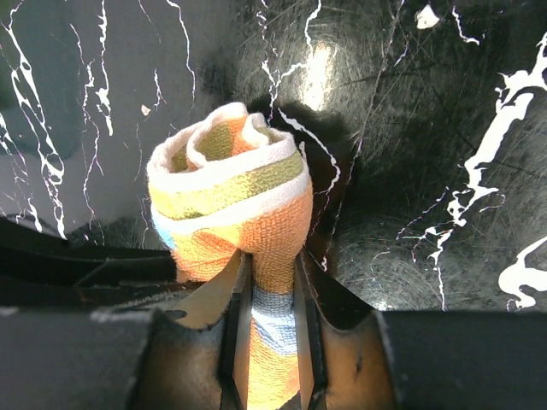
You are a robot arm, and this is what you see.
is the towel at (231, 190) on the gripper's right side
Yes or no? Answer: No
